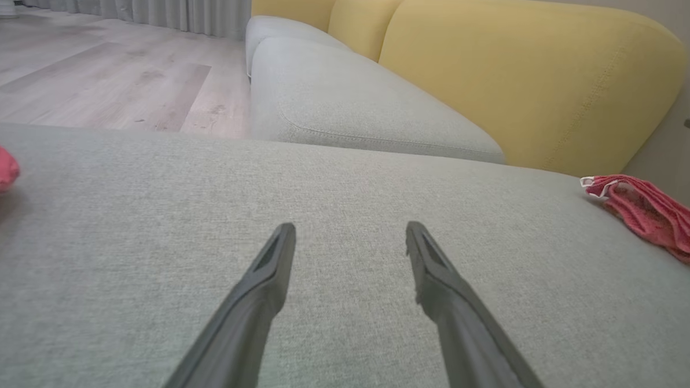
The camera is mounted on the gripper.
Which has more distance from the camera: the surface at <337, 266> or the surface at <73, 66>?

surface at <73, 66>

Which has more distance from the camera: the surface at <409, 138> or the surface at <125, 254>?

surface at <409, 138>

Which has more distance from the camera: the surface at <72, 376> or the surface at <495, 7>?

surface at <495, 7>

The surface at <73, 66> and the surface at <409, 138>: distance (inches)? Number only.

72.5

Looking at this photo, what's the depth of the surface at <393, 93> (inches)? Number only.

28.3

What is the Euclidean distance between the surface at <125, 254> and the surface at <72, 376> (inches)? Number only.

2.4

